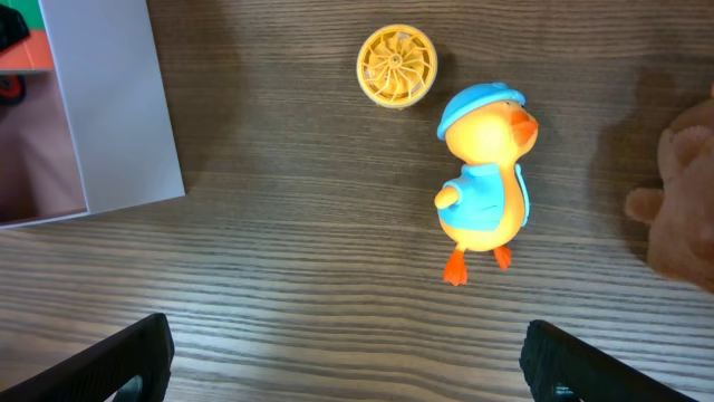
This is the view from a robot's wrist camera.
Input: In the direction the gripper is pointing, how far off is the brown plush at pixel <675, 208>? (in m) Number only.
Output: 0.116
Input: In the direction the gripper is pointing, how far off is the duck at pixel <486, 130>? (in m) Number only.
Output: 0.132
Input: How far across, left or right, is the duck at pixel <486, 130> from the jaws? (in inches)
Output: right 3.0
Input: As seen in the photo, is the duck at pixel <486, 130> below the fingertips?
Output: no
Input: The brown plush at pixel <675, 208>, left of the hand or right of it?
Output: right
